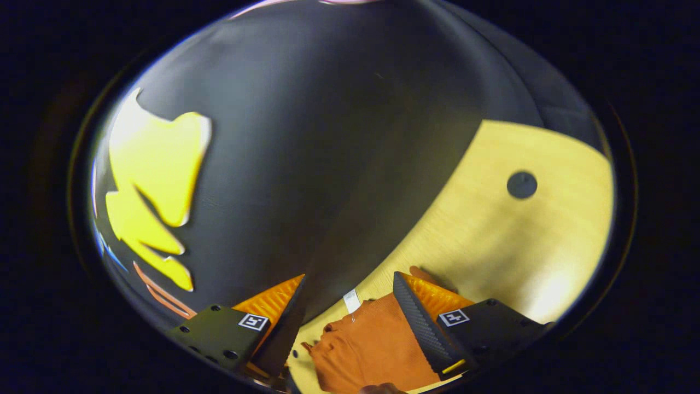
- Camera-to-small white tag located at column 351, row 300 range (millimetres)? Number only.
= 362
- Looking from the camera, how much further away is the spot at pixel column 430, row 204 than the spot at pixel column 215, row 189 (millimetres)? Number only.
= 183
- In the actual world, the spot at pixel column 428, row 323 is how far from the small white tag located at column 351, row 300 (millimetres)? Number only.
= 362
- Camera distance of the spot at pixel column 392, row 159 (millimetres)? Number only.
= 232
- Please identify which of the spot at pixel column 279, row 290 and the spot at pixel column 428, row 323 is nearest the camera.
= spot at pixel column 428, row 323
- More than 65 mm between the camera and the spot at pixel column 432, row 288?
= yes
